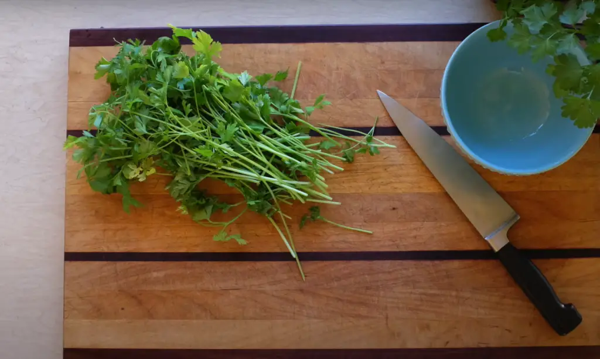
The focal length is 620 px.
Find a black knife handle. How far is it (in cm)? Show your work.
Position in the image: (539, 290)
Edge pixels: (502, 247), (573, 329)
Apparent size = sqrt((573 - 502)^2 + (329 - 247)^2) = 108 px
Real size ≈ 11.1 cm
Depth = focal length * real size / apparent size = 620 * 11.1 / 108 = 63.7 cm
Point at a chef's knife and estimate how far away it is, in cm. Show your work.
Position in the image: (481, 213)
Edge pixels: (379, 91), (572, 328)
Apparent size = sqrt((572 - 379)^2 + (328 - 91)^2) = 306 px
Real size ≈ 32.1 cm
Depth = focal length * real size / apparent size = 620 * 32.1 / 306 = 65.0 cm
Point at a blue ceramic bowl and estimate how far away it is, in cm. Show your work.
Position in the image: (505, 108)
Edge pixels: (454, 51), (557, 165)
Apparent size = sqrt((557 - 454)^2 + (165 - 51)^2) = 154 px
Real size ≈ 16.5 cm
Depth = focal length * real size / apparent size = 620 * 16.5 / 154 = 66.4 cm
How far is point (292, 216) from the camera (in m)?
0.675
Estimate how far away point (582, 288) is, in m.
0.661
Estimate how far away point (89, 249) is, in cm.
68.0
